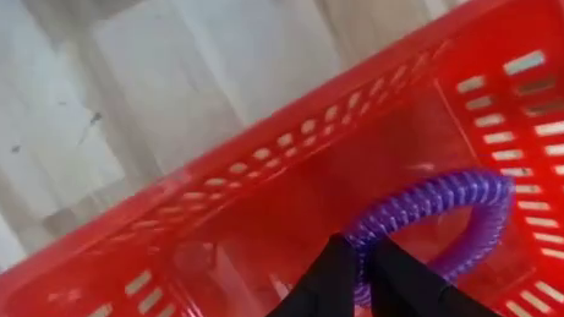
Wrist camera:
1. Of the spot at (426,193) and the spot at (268,242), which has the smaller depth?
the spot at (426,193)
2. Work out how far the spot at (412,96) is from the camera's viewpoint.
around 14.3 centimetres
3. What's the length of the vector from the spot at (268,242) to the spot at (530,222)?
around 9.8 centimetres
4. How far away does the spot at (530,222) sit from the point where this was shot?
around 13.6 centimetres
